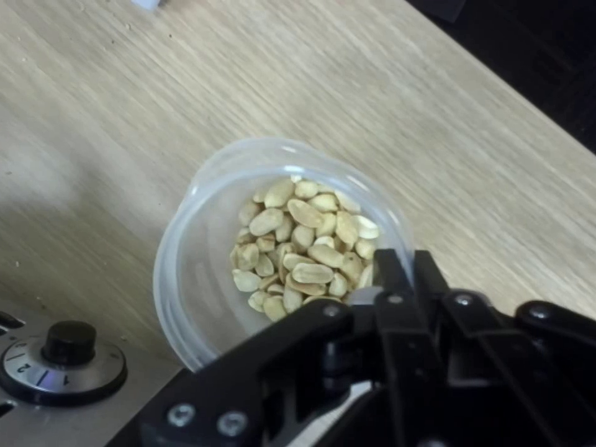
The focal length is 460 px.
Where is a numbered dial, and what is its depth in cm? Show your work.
Pixel: (68, 344)
Edges: (61, 322), (61, 405)
Apparent size = 405 - 322 = 83 px
Real size ≈ 3.7 cm
Distance = focal length · real size / apparent size = 460 · 3.7 / 83 = 20.5 cm
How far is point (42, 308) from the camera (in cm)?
26.4
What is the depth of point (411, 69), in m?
0.204
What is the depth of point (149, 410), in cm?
8.4
